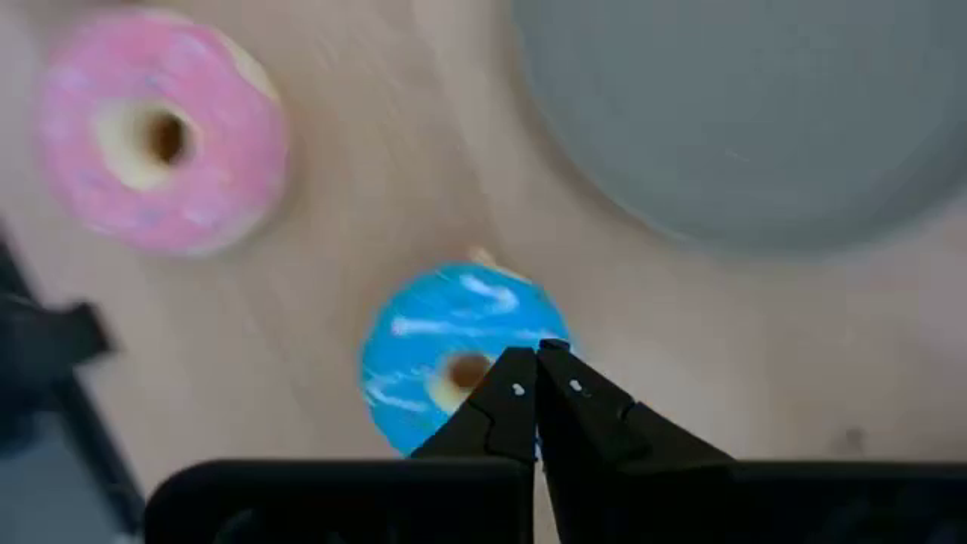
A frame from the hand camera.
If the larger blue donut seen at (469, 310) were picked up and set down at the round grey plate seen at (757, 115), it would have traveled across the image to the right.
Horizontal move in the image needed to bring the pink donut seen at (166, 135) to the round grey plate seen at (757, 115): right.
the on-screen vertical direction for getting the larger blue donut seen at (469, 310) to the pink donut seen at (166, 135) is up
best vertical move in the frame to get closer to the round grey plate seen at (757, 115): up
